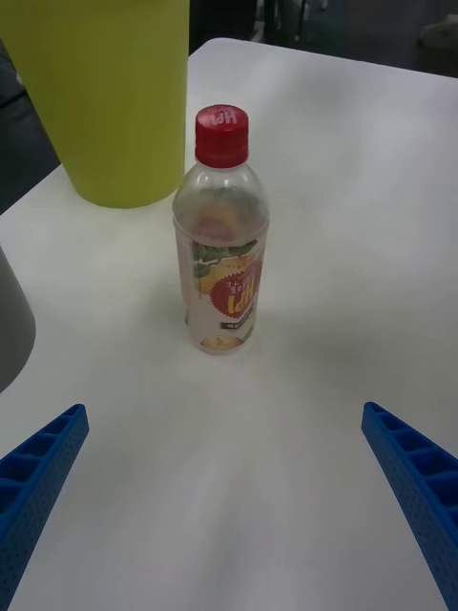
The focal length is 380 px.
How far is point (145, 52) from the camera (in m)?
0.35
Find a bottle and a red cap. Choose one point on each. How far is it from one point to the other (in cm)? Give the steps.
Bottle: pixel (219, 217), depth ≈ 23.2 cm
Red cap: pixel (219, 135), depth ≈ 20.2 cm
Difference in the image plane ≈ 3.8 cm
Depth difference = 23.2 - 20.2 = 3.0 cm
Total distance = √(difference in the image plane² + depth difference²) = √(3.8² + 3.0²) = 4.8 cm
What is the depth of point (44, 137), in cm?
204.7
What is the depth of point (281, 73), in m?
0.74
